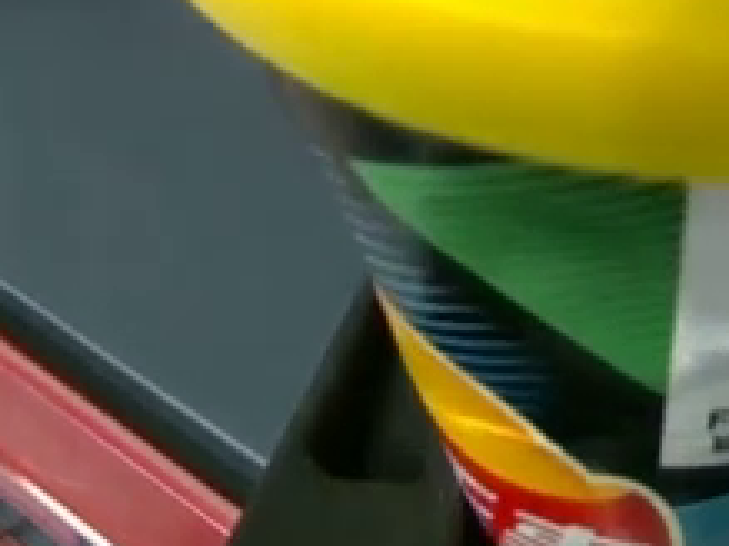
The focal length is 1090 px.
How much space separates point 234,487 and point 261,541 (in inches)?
6.98

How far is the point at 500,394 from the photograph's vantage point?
63 mm

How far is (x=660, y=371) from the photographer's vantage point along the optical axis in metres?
0.056

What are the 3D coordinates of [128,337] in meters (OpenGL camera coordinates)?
(-0.053, -0.015, -0.277)

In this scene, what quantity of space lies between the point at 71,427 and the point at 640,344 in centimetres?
24.0

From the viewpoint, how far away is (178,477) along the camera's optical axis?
0.856ft

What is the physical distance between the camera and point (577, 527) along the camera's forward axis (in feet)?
0.241

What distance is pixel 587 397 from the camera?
59mm

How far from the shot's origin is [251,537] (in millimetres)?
83

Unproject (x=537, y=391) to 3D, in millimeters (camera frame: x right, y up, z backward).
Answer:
(10, -7, -60)

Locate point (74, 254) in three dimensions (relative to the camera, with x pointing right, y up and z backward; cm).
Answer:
(-6.9, 0.5, -29.3)

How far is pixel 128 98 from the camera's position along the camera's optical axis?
0.322 meters

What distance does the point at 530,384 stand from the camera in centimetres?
6.0

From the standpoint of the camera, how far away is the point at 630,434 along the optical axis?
61mm
